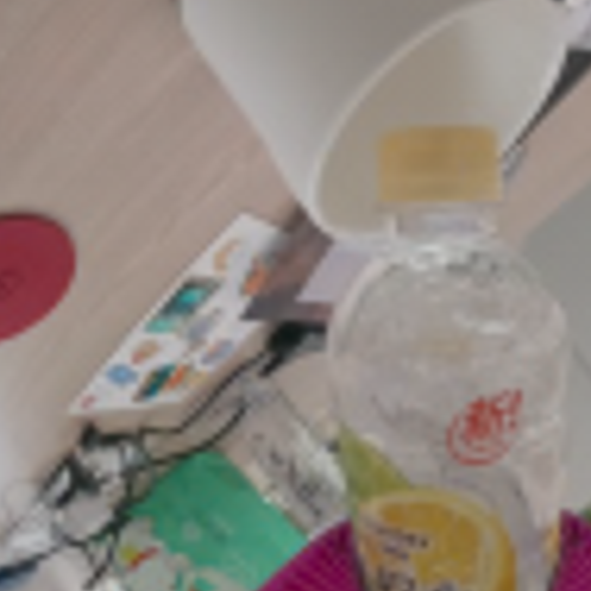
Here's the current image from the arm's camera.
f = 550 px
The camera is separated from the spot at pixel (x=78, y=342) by 32.8 cm.
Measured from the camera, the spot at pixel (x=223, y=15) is 14.0 cm away.
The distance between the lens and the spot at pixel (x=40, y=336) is 29.6 cm.
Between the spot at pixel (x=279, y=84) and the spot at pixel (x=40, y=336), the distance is 23.7 cm.
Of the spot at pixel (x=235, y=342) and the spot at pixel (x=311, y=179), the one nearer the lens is the spot at pixel (x=311, y=179).
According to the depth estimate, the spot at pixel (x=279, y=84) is 12.4 cm from the camera.
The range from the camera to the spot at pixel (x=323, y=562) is 12.2 cm.
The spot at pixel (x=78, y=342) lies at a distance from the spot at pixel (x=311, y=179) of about 25.4 cm.
